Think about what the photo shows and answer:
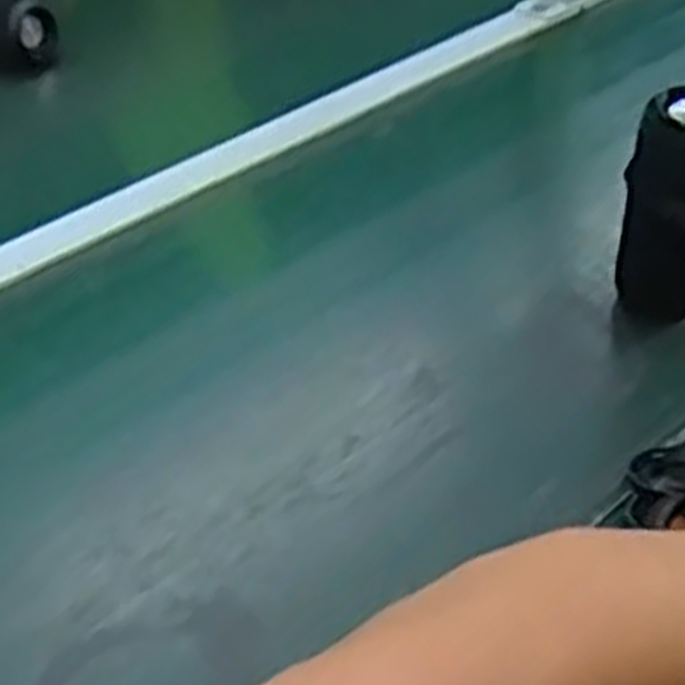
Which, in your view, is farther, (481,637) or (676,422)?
(676,422)

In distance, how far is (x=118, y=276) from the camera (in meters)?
0.981

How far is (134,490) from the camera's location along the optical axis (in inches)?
29.91

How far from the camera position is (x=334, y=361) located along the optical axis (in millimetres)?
910

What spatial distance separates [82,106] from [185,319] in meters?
0.605

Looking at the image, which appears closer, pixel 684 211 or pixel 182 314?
pixel 684 211

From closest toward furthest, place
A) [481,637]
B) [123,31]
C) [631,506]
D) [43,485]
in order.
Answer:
[481,637], [631,506], [43,485], [123,31]

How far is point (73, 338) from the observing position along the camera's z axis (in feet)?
3.010

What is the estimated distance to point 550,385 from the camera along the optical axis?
845 mm

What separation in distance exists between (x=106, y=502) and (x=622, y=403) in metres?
0.349

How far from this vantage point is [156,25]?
5.047ft

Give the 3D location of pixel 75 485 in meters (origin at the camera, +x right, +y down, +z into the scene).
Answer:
(-0.171, 0.092, 0.776)

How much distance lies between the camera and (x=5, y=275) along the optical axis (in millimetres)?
990

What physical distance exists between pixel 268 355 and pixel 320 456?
147mm

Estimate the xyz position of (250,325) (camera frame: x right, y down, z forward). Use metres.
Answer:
(-0.071, -0.013, 0.956)

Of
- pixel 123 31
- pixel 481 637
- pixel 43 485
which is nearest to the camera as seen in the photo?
pixel 481 637

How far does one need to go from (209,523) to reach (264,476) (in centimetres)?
5.7

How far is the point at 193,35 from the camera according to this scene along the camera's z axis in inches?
62.09

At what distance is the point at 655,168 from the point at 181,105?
865mm

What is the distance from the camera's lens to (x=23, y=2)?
1.340 metres

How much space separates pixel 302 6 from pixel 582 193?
482mm

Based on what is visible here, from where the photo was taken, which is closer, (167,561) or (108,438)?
(167,561)

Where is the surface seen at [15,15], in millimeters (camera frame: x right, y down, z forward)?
(-341, -338, 1323)
